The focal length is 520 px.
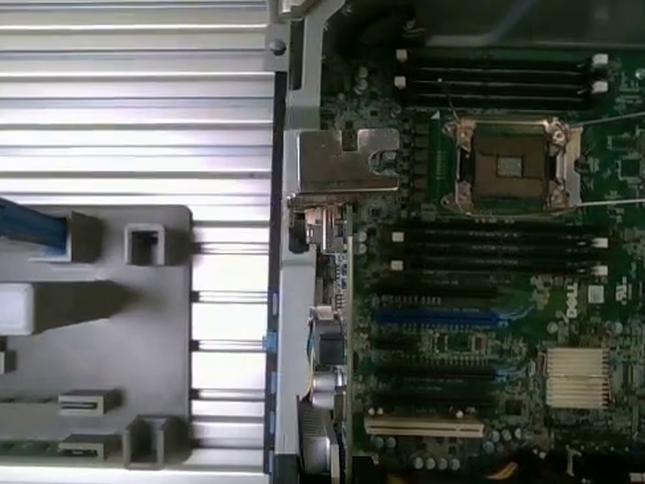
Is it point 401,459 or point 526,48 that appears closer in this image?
point 401,459

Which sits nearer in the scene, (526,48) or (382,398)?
(382,398)

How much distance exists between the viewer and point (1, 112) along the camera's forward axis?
417 mm

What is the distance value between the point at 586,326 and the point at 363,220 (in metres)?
0.19

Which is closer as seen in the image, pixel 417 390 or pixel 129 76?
pixel 417 390

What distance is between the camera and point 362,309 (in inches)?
15.67

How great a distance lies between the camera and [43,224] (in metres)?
0.34

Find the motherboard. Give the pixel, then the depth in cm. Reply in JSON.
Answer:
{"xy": [522, 252], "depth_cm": 40.5}

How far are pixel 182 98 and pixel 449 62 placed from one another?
0.695ft

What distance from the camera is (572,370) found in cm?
39.2

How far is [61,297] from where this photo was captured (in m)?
0.30

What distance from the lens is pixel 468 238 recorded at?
40.4 centimetres

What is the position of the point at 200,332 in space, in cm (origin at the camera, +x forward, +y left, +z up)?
(40.9, 9.8, -7.2)

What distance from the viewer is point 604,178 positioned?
0.42 meters

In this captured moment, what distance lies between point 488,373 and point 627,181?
0.18m

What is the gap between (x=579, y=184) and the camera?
0.40 metres

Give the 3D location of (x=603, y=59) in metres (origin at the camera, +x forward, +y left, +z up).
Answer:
(0.406, -0.206, 0.134)

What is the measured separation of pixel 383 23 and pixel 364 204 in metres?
0.13
